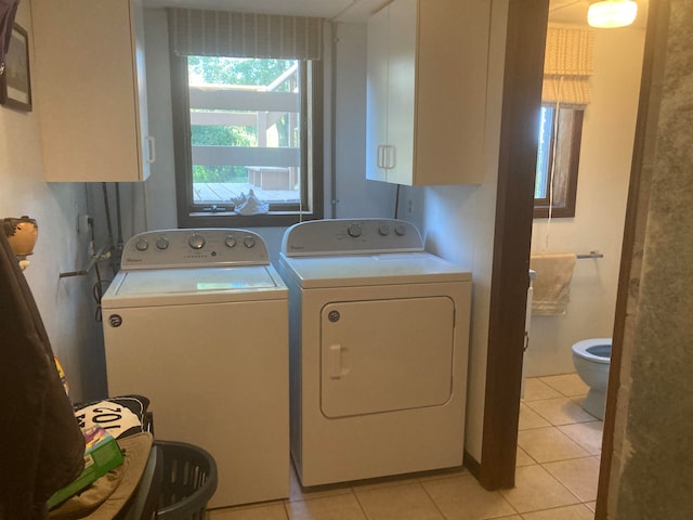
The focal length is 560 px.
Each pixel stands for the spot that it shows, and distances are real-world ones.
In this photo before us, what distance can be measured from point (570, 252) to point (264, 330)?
219 centimetres

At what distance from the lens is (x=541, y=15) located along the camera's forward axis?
2113mm

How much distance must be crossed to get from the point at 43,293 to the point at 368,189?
1.83m

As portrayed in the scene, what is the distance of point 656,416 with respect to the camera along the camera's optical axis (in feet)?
4.21

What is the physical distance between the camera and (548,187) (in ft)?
11.4

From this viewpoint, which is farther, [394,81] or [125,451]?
[394,81]

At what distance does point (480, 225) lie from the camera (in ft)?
8.00

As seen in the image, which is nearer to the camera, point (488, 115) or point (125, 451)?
point (125, 451)

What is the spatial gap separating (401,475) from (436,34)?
1.92m

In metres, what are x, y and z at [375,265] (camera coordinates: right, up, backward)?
(0.13, -0.03, -2.56)

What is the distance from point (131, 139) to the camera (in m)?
2.13

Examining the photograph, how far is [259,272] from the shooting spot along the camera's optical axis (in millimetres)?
2512

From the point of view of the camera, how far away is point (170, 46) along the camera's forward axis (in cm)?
279

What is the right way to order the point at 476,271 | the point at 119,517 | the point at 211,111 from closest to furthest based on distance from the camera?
1. the point at 119,517
2. the point at 476,271
3. the point at 211,111

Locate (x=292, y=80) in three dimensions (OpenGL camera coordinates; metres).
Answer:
(-0.30, 0.99, -3.10)

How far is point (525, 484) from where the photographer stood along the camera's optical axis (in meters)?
2.50

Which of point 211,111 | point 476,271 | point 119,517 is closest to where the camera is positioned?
point 119,517

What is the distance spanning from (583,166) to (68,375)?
3.01 metres

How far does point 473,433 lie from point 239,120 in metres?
1.99

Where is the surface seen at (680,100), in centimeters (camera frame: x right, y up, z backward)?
(70, 34, -118)

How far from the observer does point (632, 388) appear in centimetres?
135

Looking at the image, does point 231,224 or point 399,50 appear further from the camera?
point 231,224

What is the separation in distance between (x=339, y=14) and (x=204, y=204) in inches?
47.9
